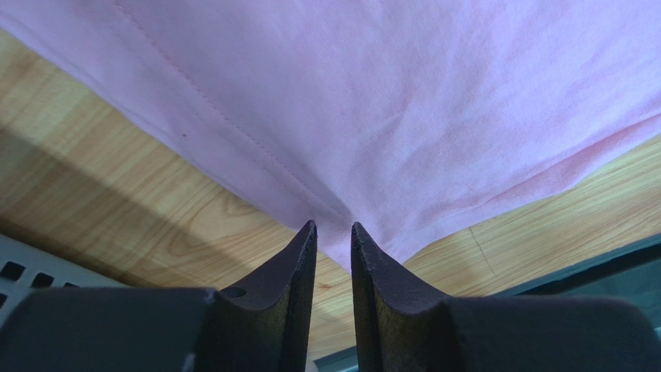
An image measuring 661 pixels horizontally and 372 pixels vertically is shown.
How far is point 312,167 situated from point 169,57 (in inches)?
2.42

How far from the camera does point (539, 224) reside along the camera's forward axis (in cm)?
17.6

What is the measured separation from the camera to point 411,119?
122mm

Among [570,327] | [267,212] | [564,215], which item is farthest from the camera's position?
[564,215]

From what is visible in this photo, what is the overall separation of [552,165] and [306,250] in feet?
0.368

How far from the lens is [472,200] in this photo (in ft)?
0.502

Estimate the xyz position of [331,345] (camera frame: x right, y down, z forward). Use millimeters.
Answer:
(-3, 122, 260)

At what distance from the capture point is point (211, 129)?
0.386ft

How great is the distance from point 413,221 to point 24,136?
0.508ft

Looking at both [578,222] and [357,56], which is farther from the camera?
[578,222]

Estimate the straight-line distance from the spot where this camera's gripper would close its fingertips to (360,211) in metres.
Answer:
0.015

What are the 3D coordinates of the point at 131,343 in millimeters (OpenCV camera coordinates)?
(-18, 14, 30)

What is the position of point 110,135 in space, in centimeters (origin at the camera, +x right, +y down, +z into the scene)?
(-7.9, -1.9, 11.7)

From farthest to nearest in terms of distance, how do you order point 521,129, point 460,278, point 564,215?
point 460,278
point 564,215
point 521,129

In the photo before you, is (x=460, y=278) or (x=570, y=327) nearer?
(x=570, y=327)

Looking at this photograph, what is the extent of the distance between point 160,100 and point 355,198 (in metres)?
0.083

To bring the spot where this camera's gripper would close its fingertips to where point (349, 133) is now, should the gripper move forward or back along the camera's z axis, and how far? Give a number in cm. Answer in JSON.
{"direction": "back", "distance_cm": 2.5}

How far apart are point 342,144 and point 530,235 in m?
0.124

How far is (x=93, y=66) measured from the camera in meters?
0.099

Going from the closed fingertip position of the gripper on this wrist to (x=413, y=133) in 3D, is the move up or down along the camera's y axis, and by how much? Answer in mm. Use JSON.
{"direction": "up", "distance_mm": 40}

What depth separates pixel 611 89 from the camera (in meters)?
0.119

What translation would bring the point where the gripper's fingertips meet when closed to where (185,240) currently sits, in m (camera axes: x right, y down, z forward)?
(-0.071, 0.005, 0.010)

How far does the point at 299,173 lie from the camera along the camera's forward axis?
5.38 inches

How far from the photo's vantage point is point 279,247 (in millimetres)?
169

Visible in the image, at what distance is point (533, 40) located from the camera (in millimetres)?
105

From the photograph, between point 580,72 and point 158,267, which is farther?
point 158,267

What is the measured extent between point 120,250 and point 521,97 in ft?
0.609
